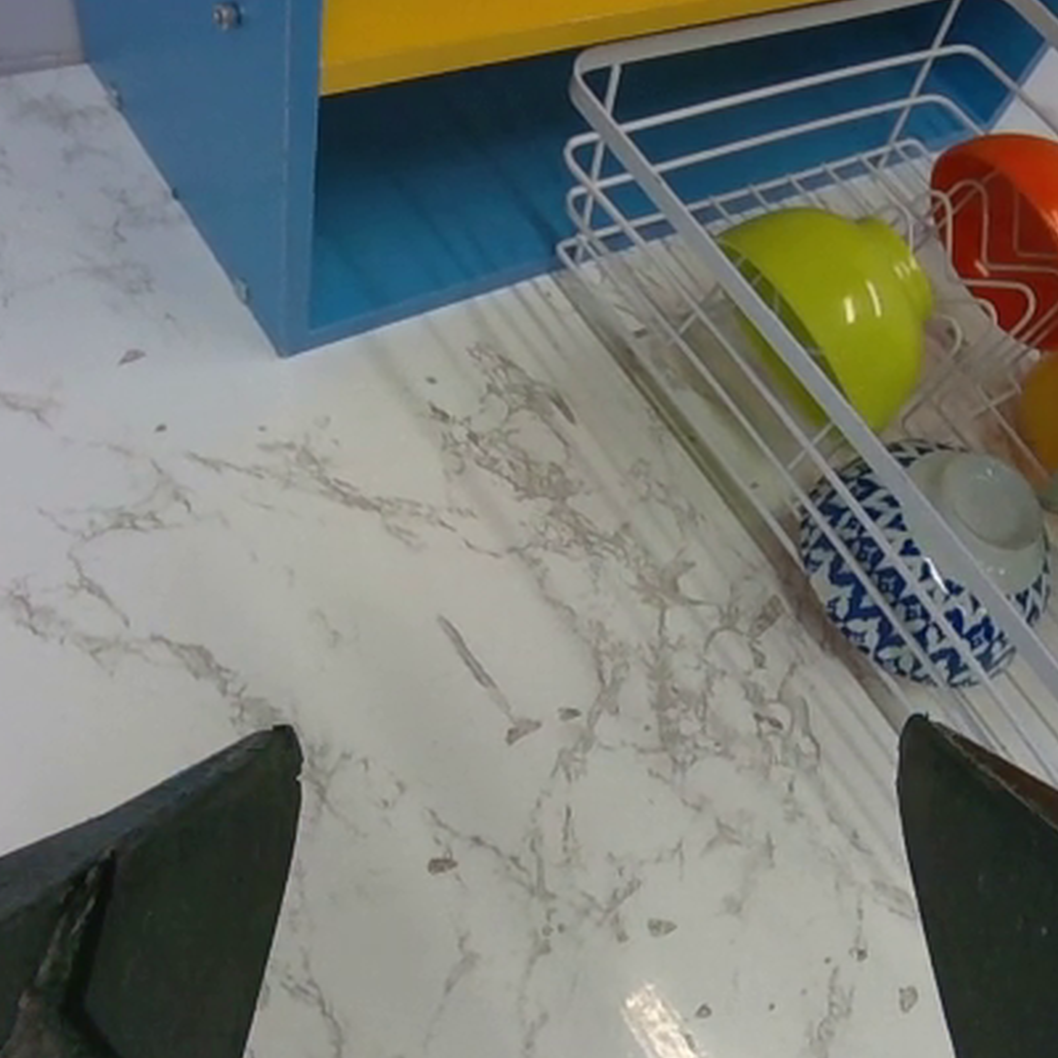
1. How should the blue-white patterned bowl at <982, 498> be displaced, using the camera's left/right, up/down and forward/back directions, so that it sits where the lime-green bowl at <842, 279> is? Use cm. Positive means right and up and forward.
-6.1, 8.4, -1.7
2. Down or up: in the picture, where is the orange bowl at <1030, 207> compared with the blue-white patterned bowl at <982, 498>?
up
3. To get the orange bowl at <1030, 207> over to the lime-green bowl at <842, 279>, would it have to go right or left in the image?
left
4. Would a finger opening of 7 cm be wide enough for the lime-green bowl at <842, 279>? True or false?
False
